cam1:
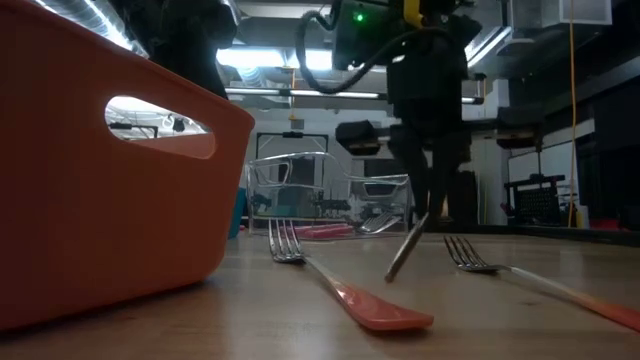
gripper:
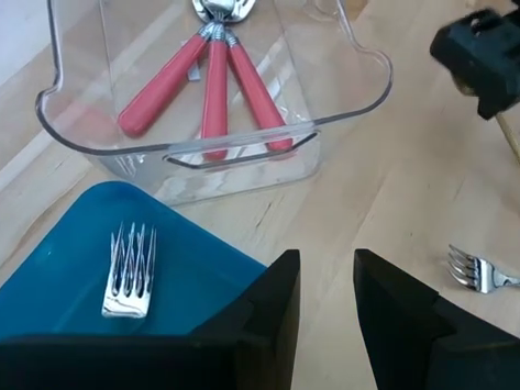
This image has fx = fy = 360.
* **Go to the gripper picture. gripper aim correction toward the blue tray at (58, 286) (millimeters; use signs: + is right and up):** [-140, -56]
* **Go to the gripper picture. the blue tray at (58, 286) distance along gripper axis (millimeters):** 70
